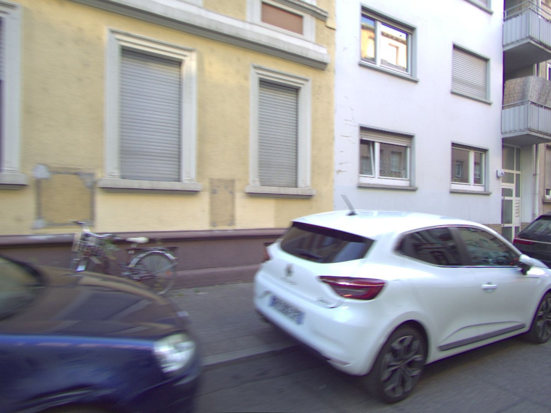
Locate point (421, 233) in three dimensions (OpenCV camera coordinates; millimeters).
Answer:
(1319, 237, 3153)

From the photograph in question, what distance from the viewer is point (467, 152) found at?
10.7 m

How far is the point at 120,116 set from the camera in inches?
207

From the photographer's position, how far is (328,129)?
742 cm

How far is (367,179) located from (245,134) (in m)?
3.45

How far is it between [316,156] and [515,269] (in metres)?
4.17

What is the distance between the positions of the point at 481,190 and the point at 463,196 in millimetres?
912

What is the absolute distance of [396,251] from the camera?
2.88 m

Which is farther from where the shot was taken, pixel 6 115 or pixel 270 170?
pixel 270 170

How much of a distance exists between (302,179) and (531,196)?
10001mm

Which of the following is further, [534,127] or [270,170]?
[534,127]

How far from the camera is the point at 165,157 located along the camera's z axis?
569 centimetres

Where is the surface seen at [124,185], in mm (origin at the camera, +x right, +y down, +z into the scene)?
(-2311, -308, 5046)

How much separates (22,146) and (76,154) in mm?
647

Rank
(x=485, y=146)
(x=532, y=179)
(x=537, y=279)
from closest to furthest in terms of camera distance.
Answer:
(x=537, y=279)
(x=485, y=146)
(x=532, y=179)

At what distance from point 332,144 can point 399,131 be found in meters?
2.35

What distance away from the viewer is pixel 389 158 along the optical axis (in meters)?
9.41

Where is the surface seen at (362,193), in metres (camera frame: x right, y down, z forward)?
(2.01, -0.28, 8.00)

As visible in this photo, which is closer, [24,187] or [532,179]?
[24,187]

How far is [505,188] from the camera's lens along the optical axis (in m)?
13.0

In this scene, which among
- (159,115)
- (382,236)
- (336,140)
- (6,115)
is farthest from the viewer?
(336,140)

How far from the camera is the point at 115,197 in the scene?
16.8ft

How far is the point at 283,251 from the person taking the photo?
3382 millimetres
